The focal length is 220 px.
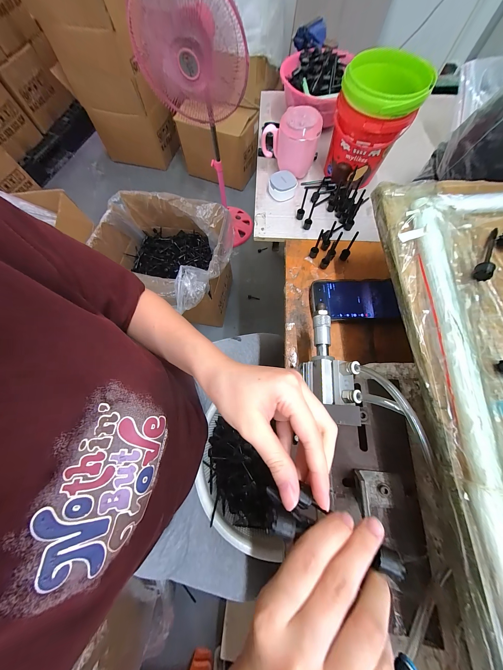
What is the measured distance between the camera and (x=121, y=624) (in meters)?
0.53

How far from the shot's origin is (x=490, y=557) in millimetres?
156

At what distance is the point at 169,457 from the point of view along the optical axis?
245 mm

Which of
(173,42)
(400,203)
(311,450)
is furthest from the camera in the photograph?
(173,42)

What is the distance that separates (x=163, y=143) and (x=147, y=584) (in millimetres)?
2089

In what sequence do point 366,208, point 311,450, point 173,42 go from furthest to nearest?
point 173,42, point 366,208, point 311,450

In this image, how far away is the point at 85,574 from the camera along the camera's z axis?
0.487 feet

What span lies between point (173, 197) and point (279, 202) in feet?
1.77

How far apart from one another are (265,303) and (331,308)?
831 millimetres

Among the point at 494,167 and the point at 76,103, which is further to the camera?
the point at 76,103

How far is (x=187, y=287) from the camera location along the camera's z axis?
656 millimetres

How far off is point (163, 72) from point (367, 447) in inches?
44.58

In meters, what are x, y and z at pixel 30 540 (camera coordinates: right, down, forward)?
(-0.138, 0.128, 0.134)

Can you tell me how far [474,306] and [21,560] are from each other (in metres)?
0.42

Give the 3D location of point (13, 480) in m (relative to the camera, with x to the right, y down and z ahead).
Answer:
(-0.142, 0.087, 0.129)

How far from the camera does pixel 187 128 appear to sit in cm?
120.9

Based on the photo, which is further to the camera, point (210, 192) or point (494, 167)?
point (210, 192)

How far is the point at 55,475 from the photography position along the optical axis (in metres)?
0.15

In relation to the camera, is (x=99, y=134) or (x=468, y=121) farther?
(x=99, y=134)

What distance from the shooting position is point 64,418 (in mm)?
150

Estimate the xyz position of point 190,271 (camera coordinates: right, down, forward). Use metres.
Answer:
(-0.188, -0.196, 0.664)

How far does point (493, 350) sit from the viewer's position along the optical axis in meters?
0.21

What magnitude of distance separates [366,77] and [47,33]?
1781mm
